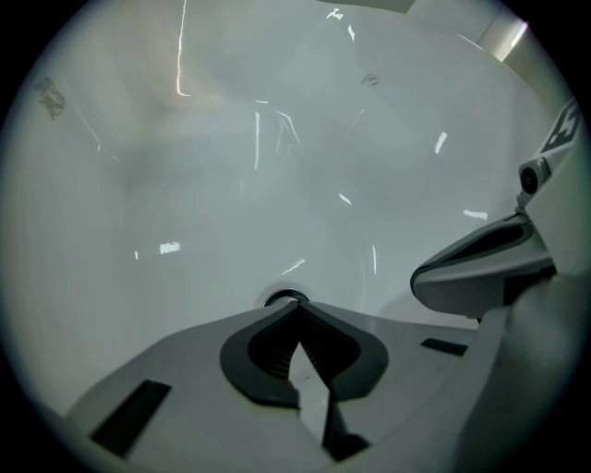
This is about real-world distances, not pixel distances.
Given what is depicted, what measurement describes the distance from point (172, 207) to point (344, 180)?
31.2cm

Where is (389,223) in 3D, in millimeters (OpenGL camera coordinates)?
(167, 21, -222)

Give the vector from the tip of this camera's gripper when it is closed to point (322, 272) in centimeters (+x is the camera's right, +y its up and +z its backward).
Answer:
(3.2, -0.1, -8.9)

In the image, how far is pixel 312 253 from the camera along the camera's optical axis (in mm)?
206

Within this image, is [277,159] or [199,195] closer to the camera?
[199,195]

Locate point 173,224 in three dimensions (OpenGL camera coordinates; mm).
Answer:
(-166, 15, -153)

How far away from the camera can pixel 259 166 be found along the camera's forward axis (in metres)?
0.248

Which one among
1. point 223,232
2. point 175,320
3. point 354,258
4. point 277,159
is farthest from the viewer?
point 277,159

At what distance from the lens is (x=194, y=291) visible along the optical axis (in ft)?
0.439

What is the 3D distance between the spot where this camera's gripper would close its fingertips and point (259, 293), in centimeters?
7.4

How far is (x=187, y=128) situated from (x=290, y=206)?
0.325 meters

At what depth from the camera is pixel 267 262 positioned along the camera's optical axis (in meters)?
0.179

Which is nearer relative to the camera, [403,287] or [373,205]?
[403,287]

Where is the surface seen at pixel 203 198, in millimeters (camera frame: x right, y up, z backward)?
(-138, 56, -184)

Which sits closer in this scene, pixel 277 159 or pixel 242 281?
pixel 242 281

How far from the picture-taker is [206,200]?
0.606 ft

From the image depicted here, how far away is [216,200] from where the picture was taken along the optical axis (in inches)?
7.52

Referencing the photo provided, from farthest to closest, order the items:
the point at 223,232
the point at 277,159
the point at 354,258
1. the point at 277,159
2. the point at 354,258
3. the point at 223,232

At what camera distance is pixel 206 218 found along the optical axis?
17.4 cm

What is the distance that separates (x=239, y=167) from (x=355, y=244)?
251 millimetres

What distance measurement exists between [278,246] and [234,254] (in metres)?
0.061

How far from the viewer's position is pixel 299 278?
0.604 ft

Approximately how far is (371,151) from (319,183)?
12.5 centimetres

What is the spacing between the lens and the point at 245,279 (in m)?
0.161

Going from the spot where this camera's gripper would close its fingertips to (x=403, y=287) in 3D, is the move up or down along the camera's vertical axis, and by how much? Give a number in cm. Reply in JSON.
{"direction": "down", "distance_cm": 3.5}

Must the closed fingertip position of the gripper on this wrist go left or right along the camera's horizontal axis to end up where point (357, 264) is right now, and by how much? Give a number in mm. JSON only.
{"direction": "right", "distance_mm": 96}

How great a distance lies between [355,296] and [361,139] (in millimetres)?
298
